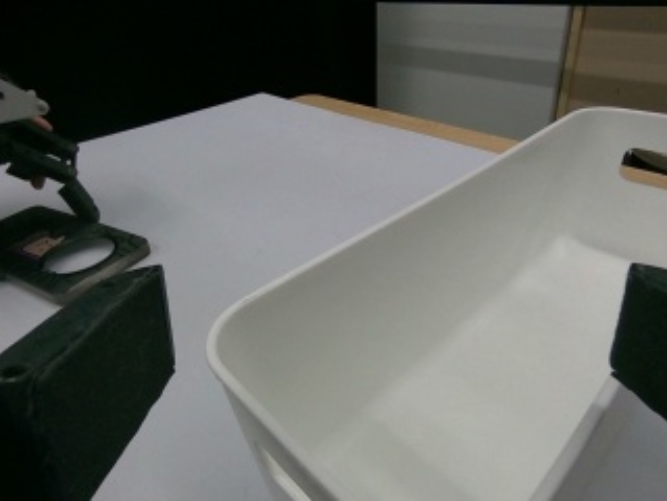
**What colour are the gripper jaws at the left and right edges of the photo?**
The gripper jaws are a very dark green, close to black.

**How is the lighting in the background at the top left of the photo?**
Very dark, almost black

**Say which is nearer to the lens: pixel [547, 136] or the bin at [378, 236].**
It's the bin at [378, 236].

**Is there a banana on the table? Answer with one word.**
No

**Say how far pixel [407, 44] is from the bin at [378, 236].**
They're about 1765 mm apart.

